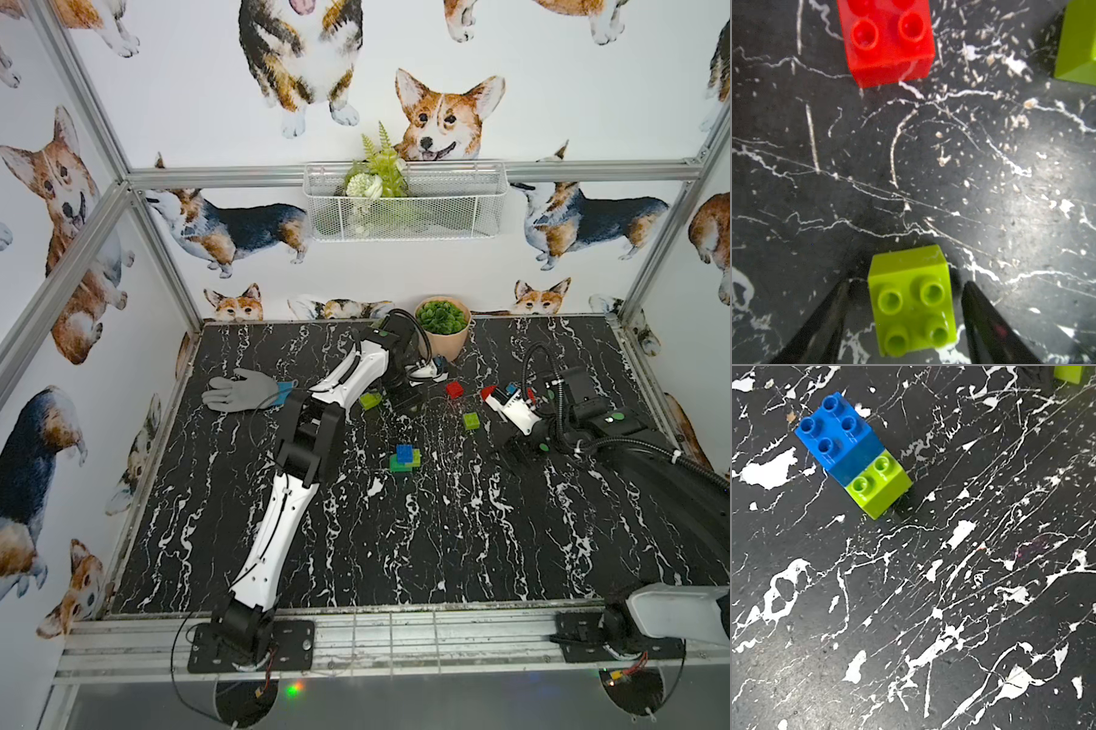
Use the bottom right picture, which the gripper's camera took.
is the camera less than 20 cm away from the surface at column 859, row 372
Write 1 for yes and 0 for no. 0
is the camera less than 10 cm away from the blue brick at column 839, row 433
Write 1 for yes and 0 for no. 0
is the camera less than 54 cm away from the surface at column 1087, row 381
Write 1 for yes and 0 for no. 1
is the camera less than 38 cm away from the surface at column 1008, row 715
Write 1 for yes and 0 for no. 1
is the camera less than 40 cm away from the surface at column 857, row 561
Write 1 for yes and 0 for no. 1
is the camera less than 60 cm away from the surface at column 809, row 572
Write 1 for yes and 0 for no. 1
